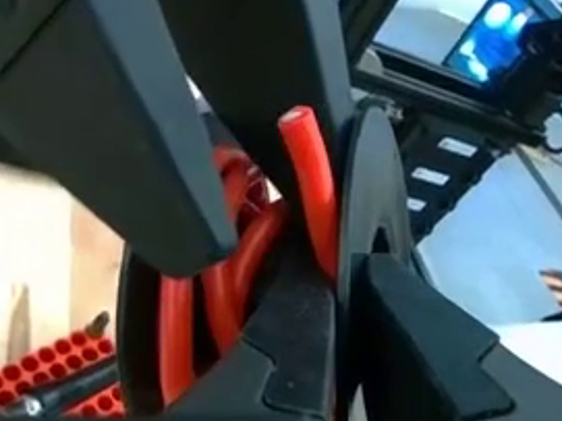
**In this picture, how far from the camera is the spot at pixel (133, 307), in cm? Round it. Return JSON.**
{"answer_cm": 11}

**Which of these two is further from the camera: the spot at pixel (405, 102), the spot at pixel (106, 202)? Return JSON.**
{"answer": "spot at pixel (405, 102)"}

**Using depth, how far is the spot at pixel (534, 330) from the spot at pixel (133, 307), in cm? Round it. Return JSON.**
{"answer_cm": 60}

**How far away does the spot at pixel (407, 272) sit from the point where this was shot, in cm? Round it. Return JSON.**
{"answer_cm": 9}

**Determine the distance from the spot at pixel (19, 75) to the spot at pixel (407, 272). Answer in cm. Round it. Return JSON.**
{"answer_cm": 6}

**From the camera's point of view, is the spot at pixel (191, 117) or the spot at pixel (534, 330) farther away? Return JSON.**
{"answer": "spot at pixel (534, 330)"}

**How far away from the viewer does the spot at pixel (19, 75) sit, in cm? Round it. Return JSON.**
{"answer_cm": 8}

